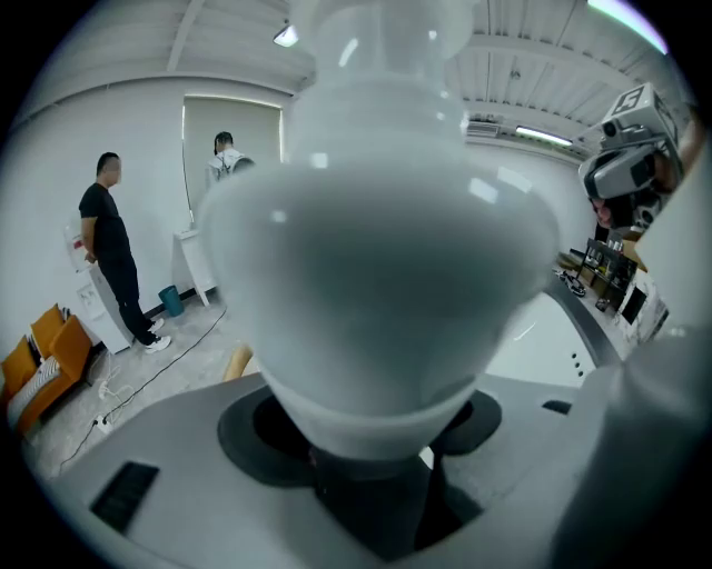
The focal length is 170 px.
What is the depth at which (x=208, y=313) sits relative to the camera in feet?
4.164

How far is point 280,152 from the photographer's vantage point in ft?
6.947

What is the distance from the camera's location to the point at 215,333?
1.076 m

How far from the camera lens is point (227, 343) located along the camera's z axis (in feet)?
3.323

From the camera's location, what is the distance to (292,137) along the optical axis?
2.072m

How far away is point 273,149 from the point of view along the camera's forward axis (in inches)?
78.26

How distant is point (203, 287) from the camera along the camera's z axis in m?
1.334
